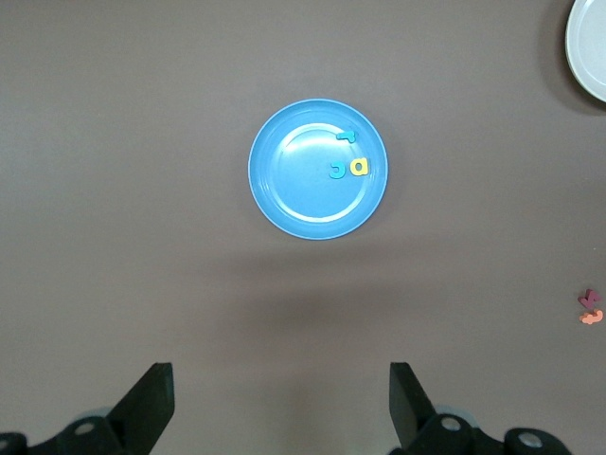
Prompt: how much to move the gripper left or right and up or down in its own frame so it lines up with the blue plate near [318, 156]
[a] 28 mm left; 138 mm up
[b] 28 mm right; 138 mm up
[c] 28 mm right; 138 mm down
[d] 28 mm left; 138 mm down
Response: b

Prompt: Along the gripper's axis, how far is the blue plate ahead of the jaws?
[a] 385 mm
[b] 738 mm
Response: a

